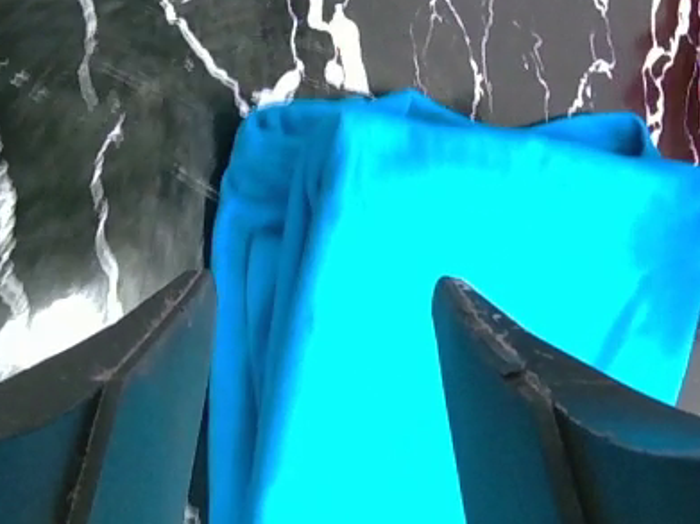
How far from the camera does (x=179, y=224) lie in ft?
0.706

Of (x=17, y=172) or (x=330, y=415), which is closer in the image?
(x=17, y=172)

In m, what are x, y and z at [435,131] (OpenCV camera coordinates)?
(0.027, -0.042, 0.222)

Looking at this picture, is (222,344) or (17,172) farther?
(222,344)

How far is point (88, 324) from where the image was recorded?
0.205m

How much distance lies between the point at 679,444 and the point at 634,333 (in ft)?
0.889

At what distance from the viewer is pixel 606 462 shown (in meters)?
0.063

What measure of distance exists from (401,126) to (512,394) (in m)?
0.132

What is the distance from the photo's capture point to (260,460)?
0.212 m

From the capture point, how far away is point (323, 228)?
198 millimetres

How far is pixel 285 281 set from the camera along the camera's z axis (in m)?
0.206

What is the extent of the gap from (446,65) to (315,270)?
114 mm

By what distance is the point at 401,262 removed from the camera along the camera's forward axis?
0.222 metres

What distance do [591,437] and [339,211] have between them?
13.5cm

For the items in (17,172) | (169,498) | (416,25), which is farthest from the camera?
(416,25)

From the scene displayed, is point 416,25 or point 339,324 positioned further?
point 416,25

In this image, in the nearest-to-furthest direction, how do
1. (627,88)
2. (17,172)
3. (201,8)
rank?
(17,172) → (201,8) → (627,88)

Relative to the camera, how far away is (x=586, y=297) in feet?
0.970

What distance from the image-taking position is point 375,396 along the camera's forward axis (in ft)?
0.763

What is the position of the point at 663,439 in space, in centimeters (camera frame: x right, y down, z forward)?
(3.1, 1.7, 7.1)

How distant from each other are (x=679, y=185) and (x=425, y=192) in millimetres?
148

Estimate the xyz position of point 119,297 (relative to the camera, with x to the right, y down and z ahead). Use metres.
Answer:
(-0.069, 0.011, 0.208)

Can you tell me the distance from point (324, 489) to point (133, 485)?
0.141 meters
